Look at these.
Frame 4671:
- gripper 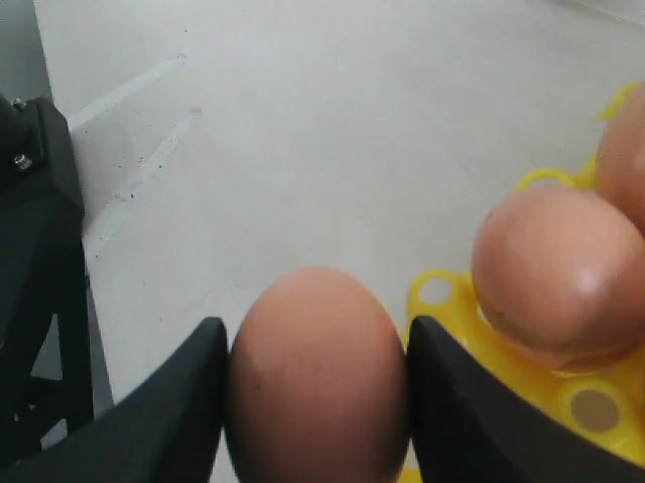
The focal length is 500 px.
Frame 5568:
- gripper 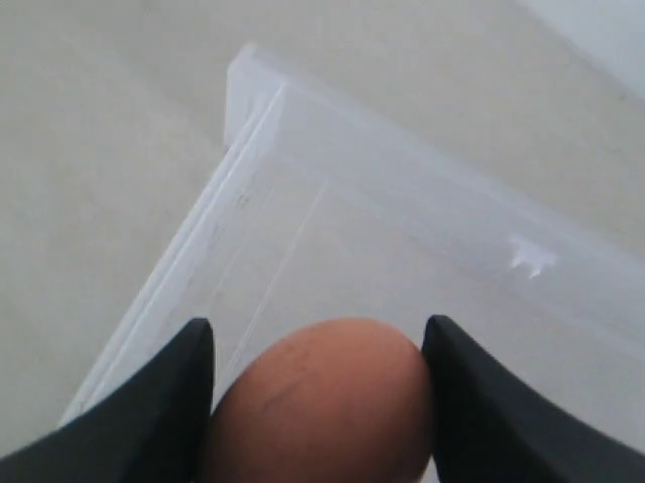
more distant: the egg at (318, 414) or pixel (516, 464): The egg at (318, 414)
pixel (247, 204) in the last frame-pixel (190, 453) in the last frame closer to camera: Pixel (190, 453) in the last frame
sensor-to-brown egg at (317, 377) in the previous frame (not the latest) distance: 9.1 cm
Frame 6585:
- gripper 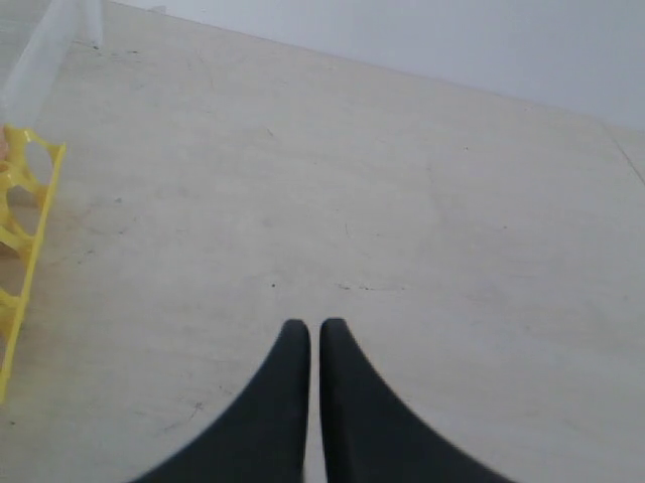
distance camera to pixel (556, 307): 38.4 cm
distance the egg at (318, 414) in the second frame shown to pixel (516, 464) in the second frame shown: 3.3 cm
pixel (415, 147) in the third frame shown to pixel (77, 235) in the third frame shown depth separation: 18.6 cm
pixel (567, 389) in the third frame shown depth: 32.9 cm
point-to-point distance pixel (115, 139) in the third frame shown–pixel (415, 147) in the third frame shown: 28.8 cm
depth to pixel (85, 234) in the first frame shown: 28.6 cm
